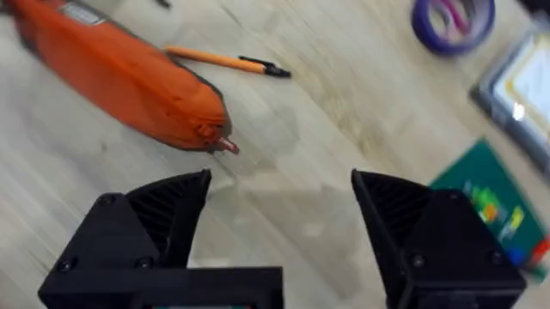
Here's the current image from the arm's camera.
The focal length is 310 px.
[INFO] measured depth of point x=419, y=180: 398 mm.
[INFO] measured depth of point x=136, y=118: 303 mm.
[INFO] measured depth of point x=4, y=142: 330 mm.
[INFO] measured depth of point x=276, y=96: 378 mm.
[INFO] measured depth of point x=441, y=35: 410 mm.
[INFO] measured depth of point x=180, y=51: 357 mm.
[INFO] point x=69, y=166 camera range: 338 mm.
